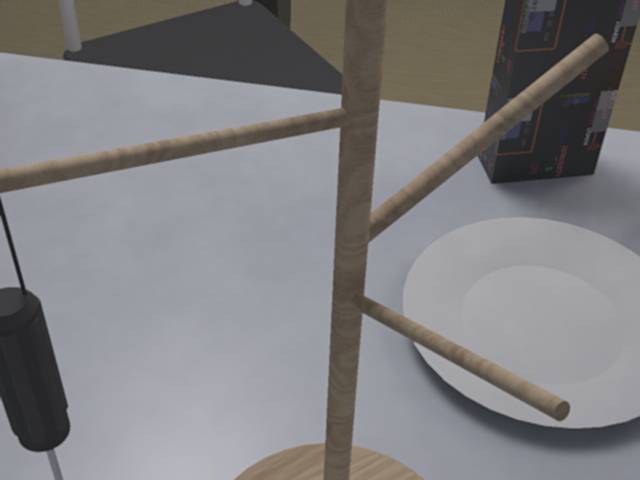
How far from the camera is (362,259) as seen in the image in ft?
1.147

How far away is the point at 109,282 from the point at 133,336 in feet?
0.196

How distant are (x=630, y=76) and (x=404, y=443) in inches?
89.69

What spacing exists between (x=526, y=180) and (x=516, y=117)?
44.4cm

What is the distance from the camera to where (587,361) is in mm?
632

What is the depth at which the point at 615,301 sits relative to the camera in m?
0.674

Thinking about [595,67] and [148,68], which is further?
[148,68]

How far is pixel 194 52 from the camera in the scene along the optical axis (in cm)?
177.2

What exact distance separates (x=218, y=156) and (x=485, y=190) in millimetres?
235

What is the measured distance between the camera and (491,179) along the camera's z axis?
779 mm

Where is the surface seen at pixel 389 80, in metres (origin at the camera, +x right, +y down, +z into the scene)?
(0.197, -0.452, 2.566)

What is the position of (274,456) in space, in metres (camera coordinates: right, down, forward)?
(-0.028, 0.133, 0.556)

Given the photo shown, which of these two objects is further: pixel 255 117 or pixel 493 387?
pixel 255 117

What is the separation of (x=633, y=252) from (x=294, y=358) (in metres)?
0.278

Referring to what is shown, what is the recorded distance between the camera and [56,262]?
2.290ft

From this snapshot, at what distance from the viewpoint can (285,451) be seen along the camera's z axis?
55.9cm

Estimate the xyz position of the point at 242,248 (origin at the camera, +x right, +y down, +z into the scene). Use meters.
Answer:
(-0.061, 0.007, 0.715)

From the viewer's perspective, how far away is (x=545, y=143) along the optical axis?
2.496ft

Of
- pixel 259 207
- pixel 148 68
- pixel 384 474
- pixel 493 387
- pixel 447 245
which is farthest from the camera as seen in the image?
pixel 148 68

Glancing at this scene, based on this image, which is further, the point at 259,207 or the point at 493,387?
the point at 259,207

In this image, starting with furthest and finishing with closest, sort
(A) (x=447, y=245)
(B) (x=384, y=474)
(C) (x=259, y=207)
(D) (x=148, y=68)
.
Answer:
1. (D) (x=148, y=68)
2. (C) (x=259, y=207)
3. (A) (x=447, y=245)
4. (B) (x=384, y=474)

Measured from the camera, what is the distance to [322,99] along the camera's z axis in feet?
2.866

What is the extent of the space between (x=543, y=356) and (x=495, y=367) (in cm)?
36.0
